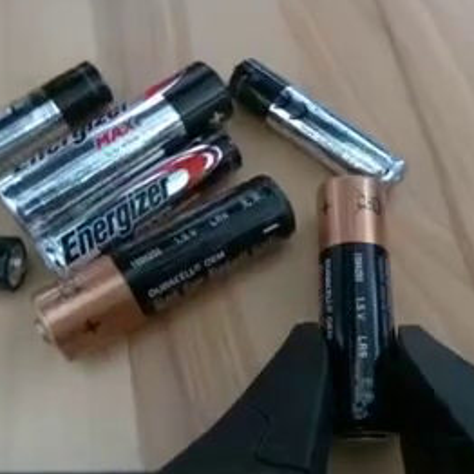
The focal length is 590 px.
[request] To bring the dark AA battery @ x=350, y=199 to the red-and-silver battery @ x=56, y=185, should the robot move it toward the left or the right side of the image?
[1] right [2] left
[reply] [2] left
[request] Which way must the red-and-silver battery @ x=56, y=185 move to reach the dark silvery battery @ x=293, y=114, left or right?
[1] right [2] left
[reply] [1] right
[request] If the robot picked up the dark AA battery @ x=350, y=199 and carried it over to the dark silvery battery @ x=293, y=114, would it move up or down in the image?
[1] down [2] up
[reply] [2] up
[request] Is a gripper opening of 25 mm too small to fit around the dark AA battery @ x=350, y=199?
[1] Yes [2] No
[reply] [2] No
